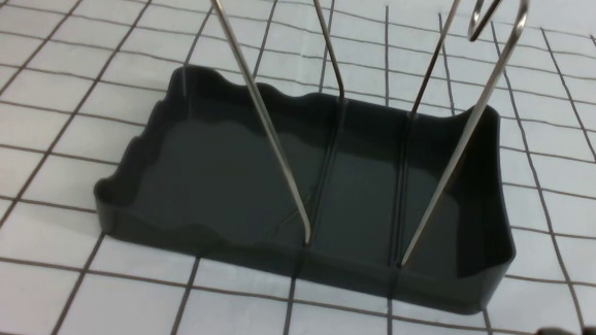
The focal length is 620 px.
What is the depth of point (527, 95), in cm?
48.5
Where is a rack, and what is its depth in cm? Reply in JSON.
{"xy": [238, 172], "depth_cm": 36.7}
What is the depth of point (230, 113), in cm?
40.7
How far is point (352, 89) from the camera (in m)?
0.454
